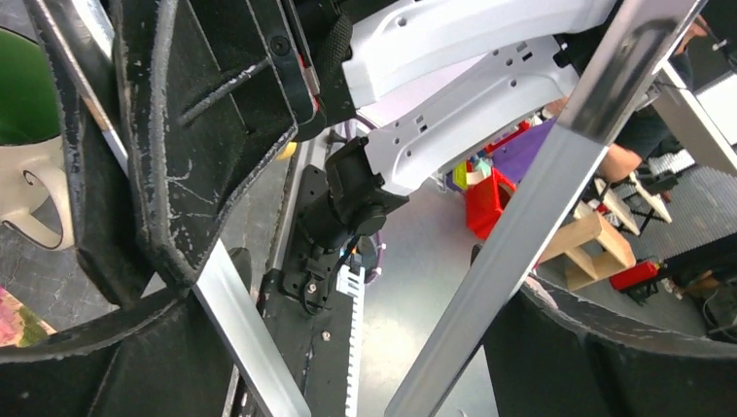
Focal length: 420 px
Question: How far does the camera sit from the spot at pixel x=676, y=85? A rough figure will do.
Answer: 30 inches

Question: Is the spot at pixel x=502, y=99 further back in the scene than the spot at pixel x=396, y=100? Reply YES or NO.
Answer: NO

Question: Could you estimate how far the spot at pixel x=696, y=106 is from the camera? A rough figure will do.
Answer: 30 inches

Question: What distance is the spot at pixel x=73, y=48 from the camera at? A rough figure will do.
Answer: 3 inches

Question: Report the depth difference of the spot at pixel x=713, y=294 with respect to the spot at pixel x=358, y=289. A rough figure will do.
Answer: 121 inches

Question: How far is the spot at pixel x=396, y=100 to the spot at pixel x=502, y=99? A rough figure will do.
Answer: 16 inches

